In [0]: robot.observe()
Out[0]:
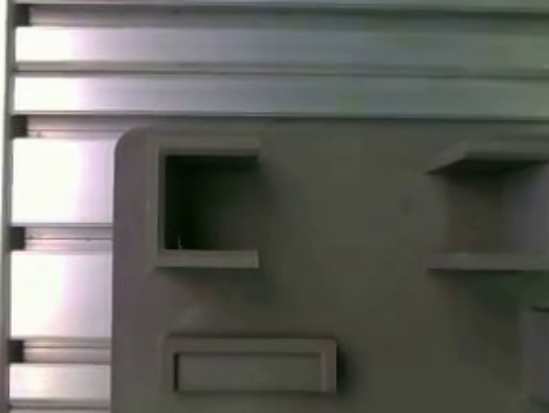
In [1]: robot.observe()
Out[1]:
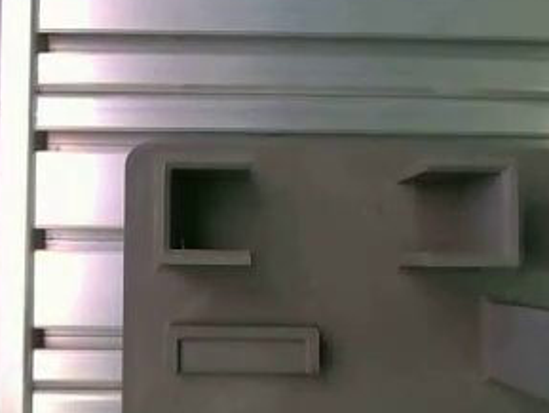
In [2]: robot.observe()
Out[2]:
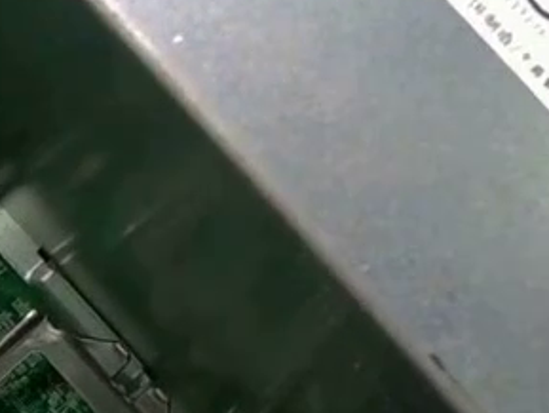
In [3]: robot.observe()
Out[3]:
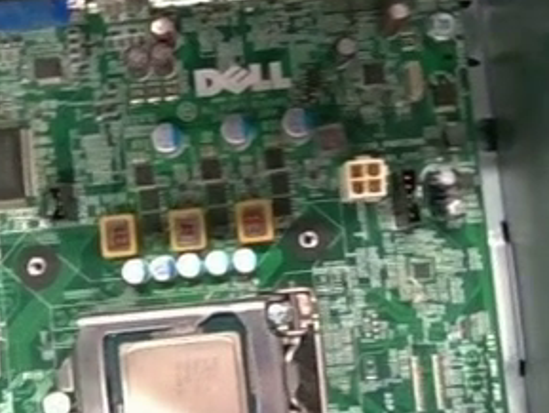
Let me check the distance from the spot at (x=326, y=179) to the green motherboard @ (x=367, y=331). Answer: 4.3 centimeters
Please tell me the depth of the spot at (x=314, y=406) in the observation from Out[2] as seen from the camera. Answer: 7.7 centimeters
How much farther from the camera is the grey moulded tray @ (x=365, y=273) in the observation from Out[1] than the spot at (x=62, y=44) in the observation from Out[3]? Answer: 9.3 centimeters
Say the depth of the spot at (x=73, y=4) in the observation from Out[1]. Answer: 30.5 centimeters
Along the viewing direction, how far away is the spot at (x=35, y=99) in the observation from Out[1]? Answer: 30.2 centimeters
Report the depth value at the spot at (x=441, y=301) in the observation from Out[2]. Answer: 4.8 centimeters
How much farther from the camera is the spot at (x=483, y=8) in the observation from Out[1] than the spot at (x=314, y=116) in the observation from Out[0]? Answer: 4.7 centimeters
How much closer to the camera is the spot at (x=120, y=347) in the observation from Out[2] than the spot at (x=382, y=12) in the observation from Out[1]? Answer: 13.7 centimeters
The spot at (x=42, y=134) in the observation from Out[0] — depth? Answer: 26.8 centimeters
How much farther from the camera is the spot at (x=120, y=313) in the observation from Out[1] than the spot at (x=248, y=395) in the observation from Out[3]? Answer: 9.8 centimeters
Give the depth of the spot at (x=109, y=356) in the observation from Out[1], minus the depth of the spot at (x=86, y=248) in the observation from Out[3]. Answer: 9.2 centimeters
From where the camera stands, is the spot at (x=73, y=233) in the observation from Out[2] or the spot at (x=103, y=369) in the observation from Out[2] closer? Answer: the spot at (x=73, y=233) in the observation from Out[2]
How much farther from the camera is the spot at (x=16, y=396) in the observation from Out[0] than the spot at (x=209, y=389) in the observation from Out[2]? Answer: 13.0 centimeters
